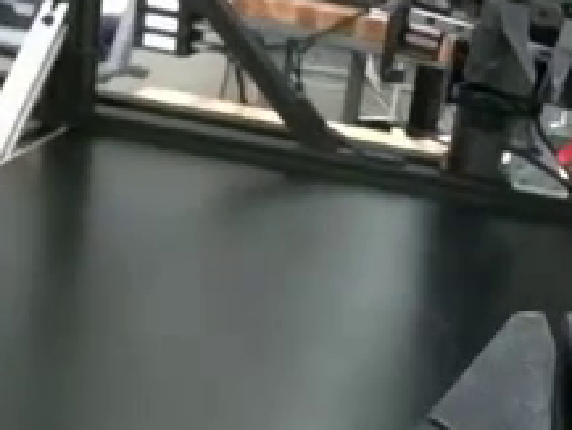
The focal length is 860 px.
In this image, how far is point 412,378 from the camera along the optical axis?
18.20 inches

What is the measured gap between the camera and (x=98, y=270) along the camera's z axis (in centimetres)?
55.5

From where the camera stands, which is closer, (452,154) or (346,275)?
(346,275)

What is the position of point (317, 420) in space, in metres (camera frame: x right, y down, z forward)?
(0.017, 0.098, 0.419)

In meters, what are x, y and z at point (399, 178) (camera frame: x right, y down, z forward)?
(0.103, -0.033, 0.774)

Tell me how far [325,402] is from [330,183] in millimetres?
358

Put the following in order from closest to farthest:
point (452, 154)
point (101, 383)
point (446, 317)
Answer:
point (101, 383), point (446, 317), point (452, 154)

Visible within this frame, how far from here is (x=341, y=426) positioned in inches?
16.45

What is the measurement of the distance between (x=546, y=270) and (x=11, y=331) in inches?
14.20

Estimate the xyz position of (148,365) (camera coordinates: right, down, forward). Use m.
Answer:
(-0.065, 0.075, 0.457)

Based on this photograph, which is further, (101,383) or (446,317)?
(446,317)

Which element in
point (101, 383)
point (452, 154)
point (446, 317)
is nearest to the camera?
point (101, 383)

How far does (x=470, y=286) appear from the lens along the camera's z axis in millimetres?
585

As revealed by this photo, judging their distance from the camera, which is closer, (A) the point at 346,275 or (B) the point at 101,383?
(B) the point at 101,383

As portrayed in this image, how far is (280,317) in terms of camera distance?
518mm

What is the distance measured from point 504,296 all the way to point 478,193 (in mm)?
198

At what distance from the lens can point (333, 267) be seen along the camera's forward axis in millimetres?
592

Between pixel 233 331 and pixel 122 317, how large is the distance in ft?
0.19

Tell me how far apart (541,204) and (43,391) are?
1.551 ft

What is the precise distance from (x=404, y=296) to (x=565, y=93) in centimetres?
17.0

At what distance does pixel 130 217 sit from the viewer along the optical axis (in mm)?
646

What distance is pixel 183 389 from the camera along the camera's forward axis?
0.44 meters

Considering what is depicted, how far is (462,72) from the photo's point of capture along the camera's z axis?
0.73 metres
